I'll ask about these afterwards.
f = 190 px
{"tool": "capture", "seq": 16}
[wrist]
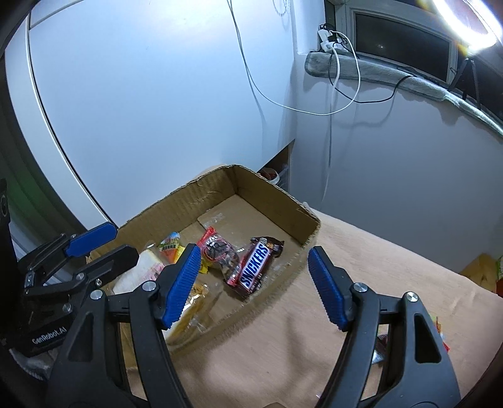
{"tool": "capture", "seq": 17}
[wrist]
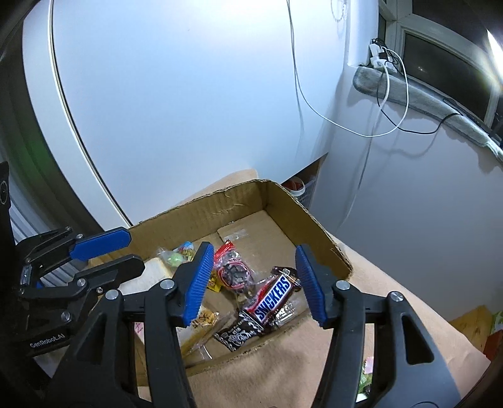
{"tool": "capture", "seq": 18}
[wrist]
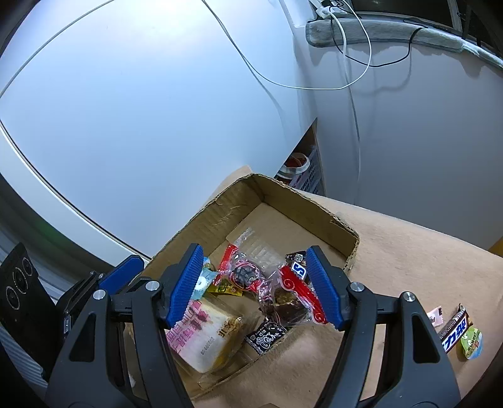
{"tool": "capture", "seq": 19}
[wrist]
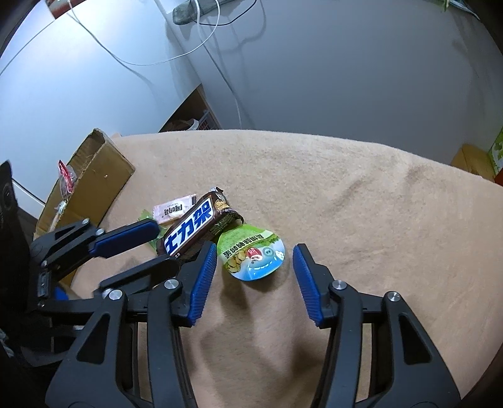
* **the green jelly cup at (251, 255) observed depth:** 4.5 in.
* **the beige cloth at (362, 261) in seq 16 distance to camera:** 8.3 in.
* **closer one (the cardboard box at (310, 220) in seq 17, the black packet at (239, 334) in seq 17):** The black packet.
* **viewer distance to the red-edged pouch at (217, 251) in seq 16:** 8.1 in.
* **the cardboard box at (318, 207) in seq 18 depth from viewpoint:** 7.0 in.
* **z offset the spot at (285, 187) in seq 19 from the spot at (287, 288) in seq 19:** 1.4 in.
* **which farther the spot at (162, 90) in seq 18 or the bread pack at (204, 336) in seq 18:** The spot at (162, 90) in seq 18.
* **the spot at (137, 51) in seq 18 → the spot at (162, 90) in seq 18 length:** 3.0 in.
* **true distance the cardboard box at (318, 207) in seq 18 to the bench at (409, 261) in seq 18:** 5.1 in.
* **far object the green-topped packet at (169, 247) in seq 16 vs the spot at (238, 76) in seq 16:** The spot at (238, 76) in seq 16.
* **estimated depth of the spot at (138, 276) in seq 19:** 3.6 in.
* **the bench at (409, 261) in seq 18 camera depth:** 6.1 in.
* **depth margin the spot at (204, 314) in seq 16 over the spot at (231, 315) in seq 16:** 1.5 in.
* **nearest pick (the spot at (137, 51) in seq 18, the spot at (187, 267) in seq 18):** The spot at (187, 267) in seq 18.
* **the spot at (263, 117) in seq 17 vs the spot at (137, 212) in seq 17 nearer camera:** The spot at (137, 212) in seq 17.
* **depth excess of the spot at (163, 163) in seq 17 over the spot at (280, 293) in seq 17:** 3.3 in.
